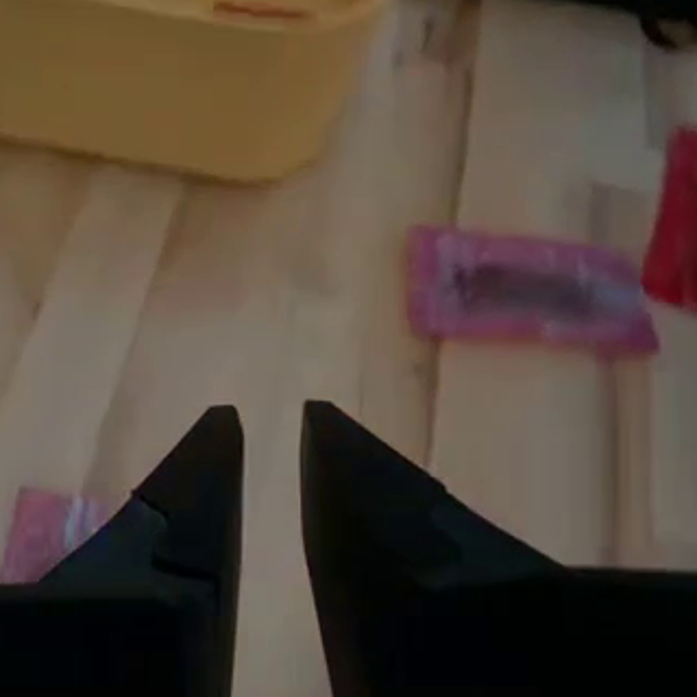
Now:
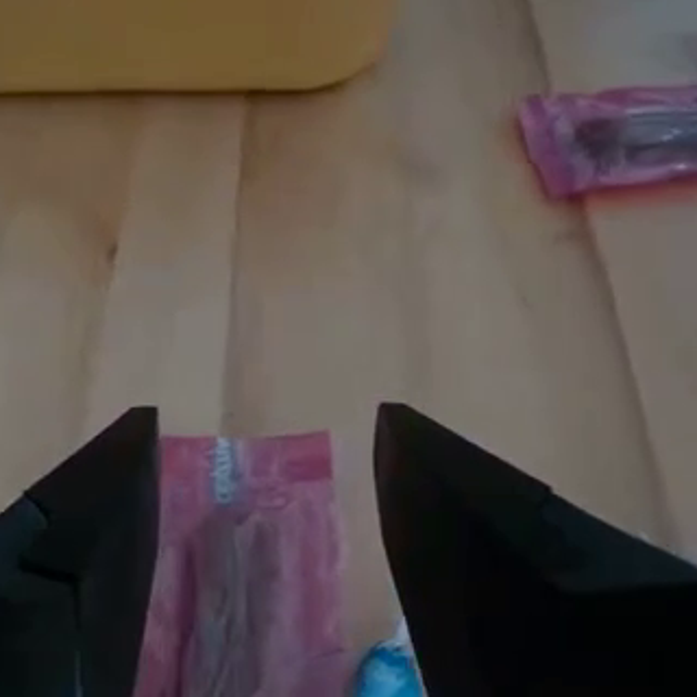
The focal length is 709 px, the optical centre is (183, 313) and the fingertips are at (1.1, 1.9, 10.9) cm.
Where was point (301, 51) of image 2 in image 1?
[234, 156]
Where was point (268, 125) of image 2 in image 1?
[198, 209]
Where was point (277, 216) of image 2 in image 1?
[183, 300]
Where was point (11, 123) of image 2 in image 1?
out of view
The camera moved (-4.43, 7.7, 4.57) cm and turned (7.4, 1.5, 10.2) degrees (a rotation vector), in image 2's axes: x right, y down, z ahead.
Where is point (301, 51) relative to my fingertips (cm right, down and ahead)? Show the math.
Match in image 1: (234, 156)
Lens distortion: small
Without the rotation = (234, 156) rotated by (-7.4, -1.5, -10.2) degrees = (195, 245)
Disparity in y = 245 - 51 = 194 px
Pixels from centre = 245 - 313 = -68 px
Depth = (focal length * move down - pixels from centre * move ahead) / disparity = (709 * 7.7 - (-68) * 4.57) / 194 = (5459.3 - (-310.76)) / 194 = 5770.06 / 194 = 29.7 cm
Right of the camera = (x - centre x) * depth / focal length = (301 - 183) * 29.7 / 709 = 4.9 cm
Down from the camera = (y - centre y) * depth / focal length = (51 - 313) * 29.7 / 709 = -11.0 cm
From the fingertips = (right, down, depth) - fingertips = (4.9, -11.0, 29.7) - (1.1, 1.9, 10.9) = (3.8, -12.9, 18.8) cm
Between the fingers? no
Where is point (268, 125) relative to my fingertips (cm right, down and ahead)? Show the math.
Match in image 1: (198, 209)
Lens distortion: small
Without the rotation = (198, 209) rotated by (-7.4, -1.5, -10.2) degrees = (169, 301)
Disparity in y = 301 - 125 = 176 px
Pixels from centre = 301 - 313 = -12 px
Depth = (focal length * move down - pixels from centre * move ahead) / disparity = (709 * 7.7 - (-12) * 4.57) / 176 = (5459.3 - (-54.84)) / 176 = 5514.14 / 176 = 31.3 cm
Right of the camera = (x - centre x) * depth / focal length = (268 - 183) * 31.3 / 709 = 3.8 cm
Down from the camera = (y - centre y) * depth / focal length = (125 - 313) * 31.3 / 709 = -8.3 cm
From the fingertips = (right, down, depth) - fingertips = (3.8, -8.3, 31.3) - (1.1, 1.9, 10.9) = (2.7, -10.2, 20.4) cm
Between the fingers? no
